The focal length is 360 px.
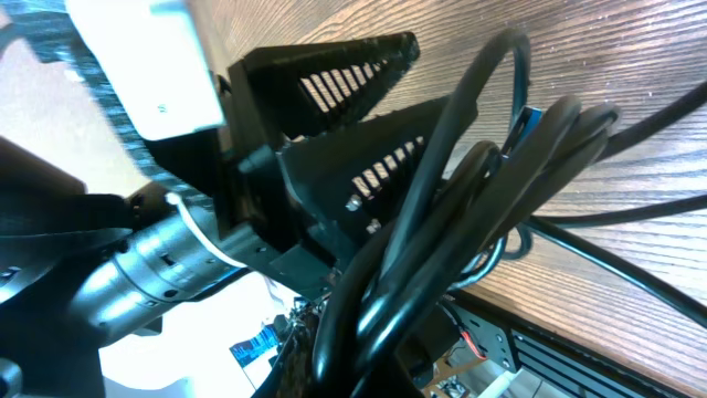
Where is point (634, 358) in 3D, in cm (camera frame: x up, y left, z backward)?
(-13.2, -23.2, -29.0)

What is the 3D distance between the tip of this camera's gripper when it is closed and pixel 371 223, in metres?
0.049

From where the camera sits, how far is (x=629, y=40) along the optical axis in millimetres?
192

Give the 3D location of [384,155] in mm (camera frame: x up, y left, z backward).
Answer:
(15, -12, -125)

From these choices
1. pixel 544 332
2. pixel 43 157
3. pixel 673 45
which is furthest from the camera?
pixel 43 157

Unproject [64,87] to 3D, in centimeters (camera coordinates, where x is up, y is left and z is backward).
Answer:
(21.5, 56.4, -70.1)

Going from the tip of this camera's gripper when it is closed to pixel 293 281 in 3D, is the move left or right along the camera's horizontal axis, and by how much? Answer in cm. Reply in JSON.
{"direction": "left", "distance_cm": 2.2}

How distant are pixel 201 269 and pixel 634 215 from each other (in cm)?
26.5

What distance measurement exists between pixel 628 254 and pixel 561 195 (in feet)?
0.193

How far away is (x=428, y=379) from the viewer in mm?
426

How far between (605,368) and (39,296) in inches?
15.79

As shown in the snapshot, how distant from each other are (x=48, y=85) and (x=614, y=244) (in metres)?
0.925

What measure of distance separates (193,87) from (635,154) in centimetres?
24.7

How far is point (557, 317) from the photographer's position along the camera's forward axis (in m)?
0.341

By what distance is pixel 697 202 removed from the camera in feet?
0.664

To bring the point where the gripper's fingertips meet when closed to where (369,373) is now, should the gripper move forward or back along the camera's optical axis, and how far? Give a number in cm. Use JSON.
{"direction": "back", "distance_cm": 3.1}

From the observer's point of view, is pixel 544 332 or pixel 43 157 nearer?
pixel 544 332

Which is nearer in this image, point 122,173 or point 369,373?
point 369,373

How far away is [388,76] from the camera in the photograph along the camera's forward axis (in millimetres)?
181

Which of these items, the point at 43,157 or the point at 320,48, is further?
the point at 43,157

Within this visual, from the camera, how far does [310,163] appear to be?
116mm

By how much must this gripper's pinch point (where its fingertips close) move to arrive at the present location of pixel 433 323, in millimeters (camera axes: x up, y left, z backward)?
(-122, -103, -349)

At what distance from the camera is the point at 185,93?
0.337 ft

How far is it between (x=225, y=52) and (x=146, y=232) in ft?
2.572

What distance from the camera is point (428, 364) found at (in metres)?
0.417

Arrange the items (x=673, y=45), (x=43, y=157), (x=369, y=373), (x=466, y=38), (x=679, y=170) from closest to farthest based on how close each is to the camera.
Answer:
(x=369, y=373)
(x=673, y=45)
(x=679, y=170)
(x=466, y=38)
(x=43, y=157)

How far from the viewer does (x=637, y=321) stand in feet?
0.886
